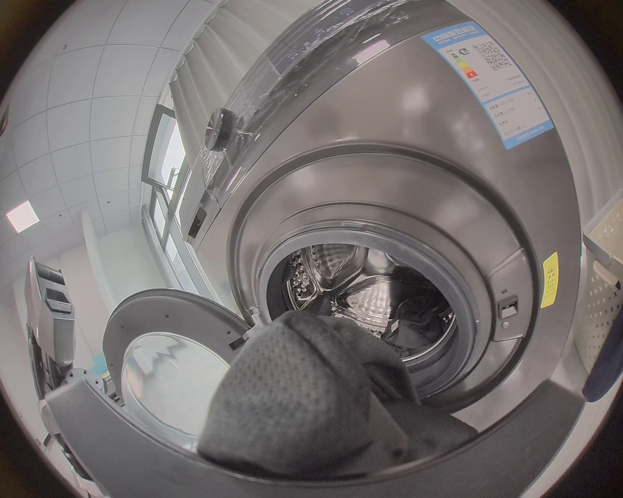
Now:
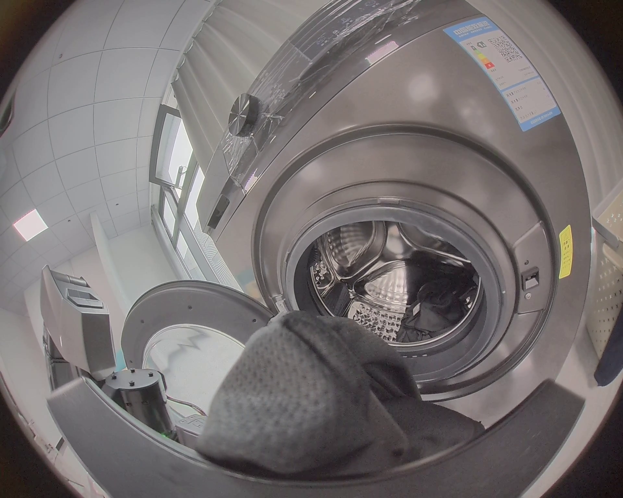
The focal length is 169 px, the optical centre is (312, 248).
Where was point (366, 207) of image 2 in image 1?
[331, 229]
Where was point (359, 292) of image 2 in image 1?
[341, 304]
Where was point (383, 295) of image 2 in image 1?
[366, 308]
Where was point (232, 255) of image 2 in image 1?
[210, 265]
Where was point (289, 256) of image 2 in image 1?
[261, 272]
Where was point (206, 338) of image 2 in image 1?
[183, 349]
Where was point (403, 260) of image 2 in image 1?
[385, 274]
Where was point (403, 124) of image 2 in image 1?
[370, 144]
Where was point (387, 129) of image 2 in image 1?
[354, 149]
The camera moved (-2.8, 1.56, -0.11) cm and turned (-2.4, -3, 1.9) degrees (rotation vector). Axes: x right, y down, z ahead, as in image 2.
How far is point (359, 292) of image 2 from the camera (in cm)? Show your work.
Match in image 1: (341, 304)
Lens distortion: small
Corrected for the turn = (341, 304) rotated by (2.4, 3, -1.9) degrees = (351, 296)
Parallax in x = 351 - 359 = -8 px, too small to triangulate
Depth by eye ≈ 58.1 cm
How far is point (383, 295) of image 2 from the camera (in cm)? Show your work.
Match in image 1: (366, 308)
Lens distortion: small
Corrected for the turn = (366, 308) rotated by (2.4, 3, -1.9) degrees = (377, 299)
Parallax in x = 377 - 383 = -6 px, too small to triangulate
Depth by eye ≈ 53.3 cm
